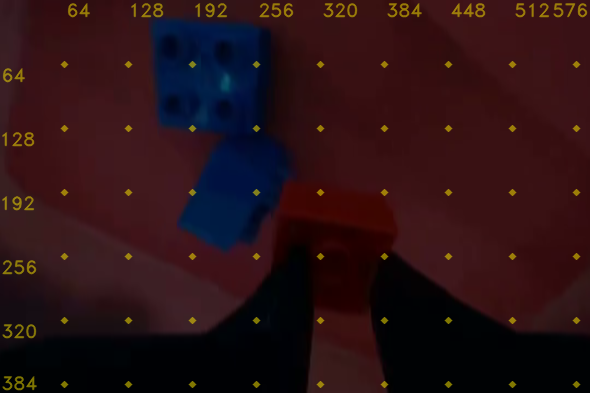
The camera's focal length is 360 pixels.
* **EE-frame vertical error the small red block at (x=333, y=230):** up: 1.5cm
